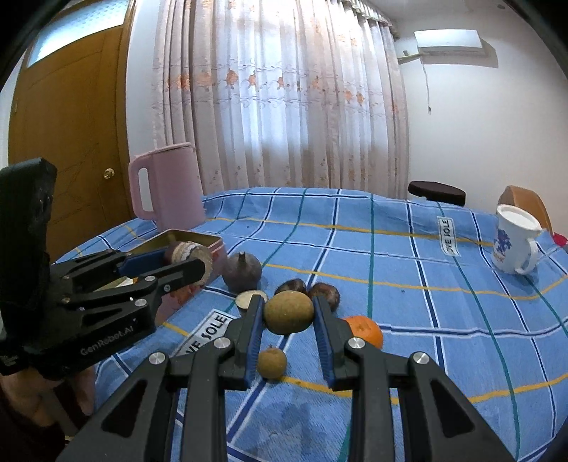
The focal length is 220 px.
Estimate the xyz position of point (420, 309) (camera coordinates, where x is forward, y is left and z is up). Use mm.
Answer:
(205, -152, -73)

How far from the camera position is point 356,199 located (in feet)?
1.415

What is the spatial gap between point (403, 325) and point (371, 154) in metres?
1.999

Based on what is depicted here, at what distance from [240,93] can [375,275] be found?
120.3cm

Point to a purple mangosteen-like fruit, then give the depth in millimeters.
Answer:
[243, 272], 253 millimeters

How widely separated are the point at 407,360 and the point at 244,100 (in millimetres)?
1330

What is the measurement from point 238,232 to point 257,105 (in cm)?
102.2

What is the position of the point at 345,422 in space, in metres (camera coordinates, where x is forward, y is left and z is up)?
(0.113, -0.042, -0.127)

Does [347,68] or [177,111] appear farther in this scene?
[347,68]

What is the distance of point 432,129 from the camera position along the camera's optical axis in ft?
5.729

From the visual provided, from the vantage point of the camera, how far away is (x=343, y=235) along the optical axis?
397 millimetres

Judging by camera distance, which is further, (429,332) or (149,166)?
(149,166)

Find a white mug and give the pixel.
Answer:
(515, 242)

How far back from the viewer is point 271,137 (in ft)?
4.068

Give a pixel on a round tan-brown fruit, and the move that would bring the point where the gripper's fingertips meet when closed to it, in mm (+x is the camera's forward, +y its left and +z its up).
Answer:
[289, 312], offset (-24, -1, 3)

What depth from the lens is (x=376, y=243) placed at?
35.6 cm

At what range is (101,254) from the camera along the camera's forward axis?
0.142 meters

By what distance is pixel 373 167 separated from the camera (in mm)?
1883

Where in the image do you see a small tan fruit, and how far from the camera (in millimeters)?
(272, 363), 152 millimeters

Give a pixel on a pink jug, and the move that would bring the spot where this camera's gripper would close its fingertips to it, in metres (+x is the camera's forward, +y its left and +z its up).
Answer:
(167, 185), offset (0.321, 0.284, 0.177)

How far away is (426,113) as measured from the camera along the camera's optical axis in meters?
1.721

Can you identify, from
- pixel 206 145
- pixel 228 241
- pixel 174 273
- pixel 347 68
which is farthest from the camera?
pixel 347 68
